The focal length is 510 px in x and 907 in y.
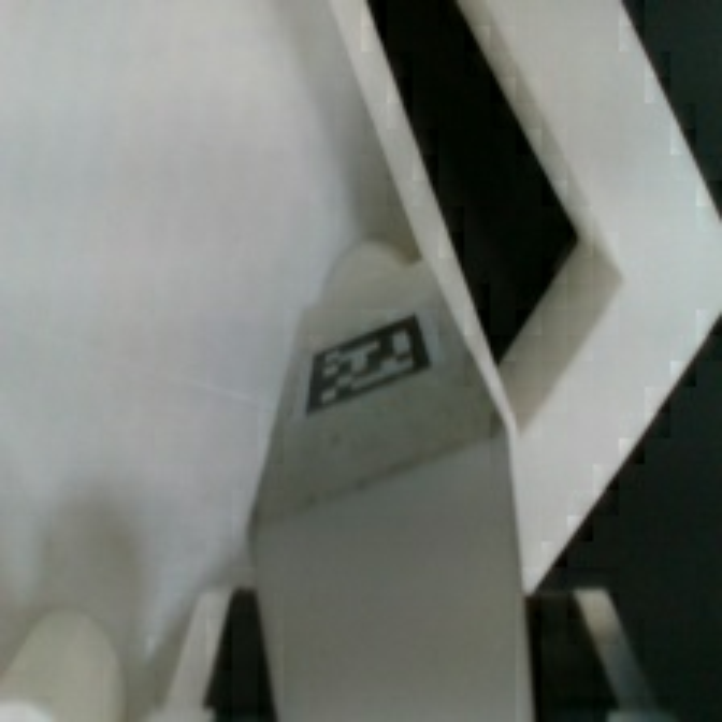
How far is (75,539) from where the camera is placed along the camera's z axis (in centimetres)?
14.1

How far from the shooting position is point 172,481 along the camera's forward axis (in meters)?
0.138

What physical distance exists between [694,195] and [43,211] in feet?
0.550

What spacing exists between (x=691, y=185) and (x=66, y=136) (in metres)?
0.158

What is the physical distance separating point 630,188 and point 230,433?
10.4cm

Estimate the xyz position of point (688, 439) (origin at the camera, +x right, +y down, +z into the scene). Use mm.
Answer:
(95, 14, 151)

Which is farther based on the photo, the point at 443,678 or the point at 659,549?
the point at 659,549

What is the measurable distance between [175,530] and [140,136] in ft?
0.202

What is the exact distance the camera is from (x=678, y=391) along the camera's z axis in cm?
14.8

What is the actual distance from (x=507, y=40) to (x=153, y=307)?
0.104 metres

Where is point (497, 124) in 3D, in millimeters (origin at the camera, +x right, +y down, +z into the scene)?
(35, -35, 136)

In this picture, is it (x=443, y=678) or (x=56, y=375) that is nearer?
(x=443, y=678)

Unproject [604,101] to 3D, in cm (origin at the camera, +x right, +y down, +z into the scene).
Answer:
(5.2, -3.1, 11.2)

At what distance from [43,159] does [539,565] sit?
148mm

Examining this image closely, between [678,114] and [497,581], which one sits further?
[678,114]

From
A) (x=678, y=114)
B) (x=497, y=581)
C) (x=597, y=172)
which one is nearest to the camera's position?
(x=497, y=581)

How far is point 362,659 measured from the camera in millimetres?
62

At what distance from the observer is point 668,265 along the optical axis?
0.387 ft

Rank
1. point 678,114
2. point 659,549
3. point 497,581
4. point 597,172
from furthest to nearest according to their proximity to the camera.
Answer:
point 659,549, point 678,114, point 597,172, point 497,581

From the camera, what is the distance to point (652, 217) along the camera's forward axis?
0.116m

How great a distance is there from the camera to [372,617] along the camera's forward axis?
6.1cm

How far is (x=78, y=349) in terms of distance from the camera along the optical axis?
0.151 meters

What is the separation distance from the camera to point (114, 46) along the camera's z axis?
0.137 metres
